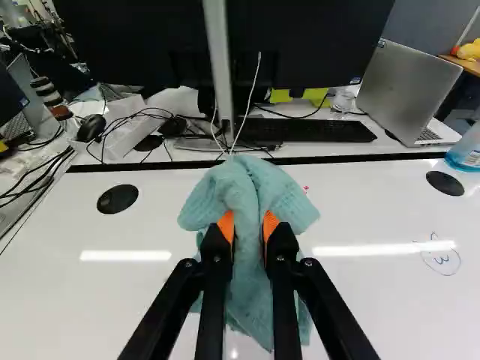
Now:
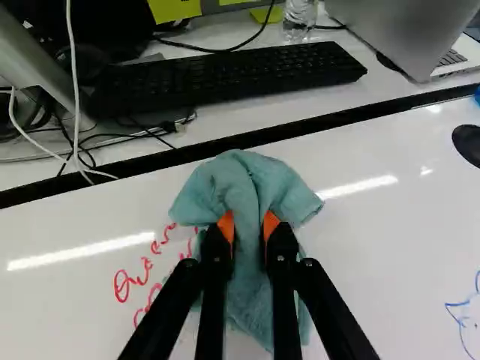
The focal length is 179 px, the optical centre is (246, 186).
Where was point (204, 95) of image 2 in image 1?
[289, 136]
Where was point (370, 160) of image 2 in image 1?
[375, 178]
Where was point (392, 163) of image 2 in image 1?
[387, 181]
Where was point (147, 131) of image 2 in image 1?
[261, 148]
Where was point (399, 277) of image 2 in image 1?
[385, 225]
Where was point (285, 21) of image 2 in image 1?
[332, 108]
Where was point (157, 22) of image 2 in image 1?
[271, 102]
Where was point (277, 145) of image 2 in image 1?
[325, 164]
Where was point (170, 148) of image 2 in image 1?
[271, 157]
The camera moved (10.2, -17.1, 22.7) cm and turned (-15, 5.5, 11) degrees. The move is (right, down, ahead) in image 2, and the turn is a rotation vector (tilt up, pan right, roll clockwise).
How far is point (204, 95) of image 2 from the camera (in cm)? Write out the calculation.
In image 1: (289, 136)
Lens distortion: small
Corrected for the turn = (289, 136) rotated by (15, -5.5, -11) degrees = (259, 75)
Shift in x = 259 - 204 = 55 px
Pixels from centre = 259 - 246 = 13 px
Depth = (focal length * move right - pixels from centre * move ahead) / shift = (179 * 10.2 - 13 * 22.7) / 55 = (1825.8 - 295.1) / 55 = 1530.7 / 55 = 27.8 cm
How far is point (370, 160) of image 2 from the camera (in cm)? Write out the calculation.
In image 1: (375, 178)
Lens distortion: small
Corrected for the turn = (375, 178) rotated by (15, -5.5, -11) degrees = (349, 108)
Shift in y = 108 - 160 = -52 px
Pixels from centre = 108 - 186 = -78 px
Depth = (focal length * move down - pixels from centre * move ahead) / shift = (179 * (-17.1) - (-78) * 22.7) / (-52) = (-3060.9 - (-1770.6)) / (-52) = -1290.3 / (-52) = 24.8 cm
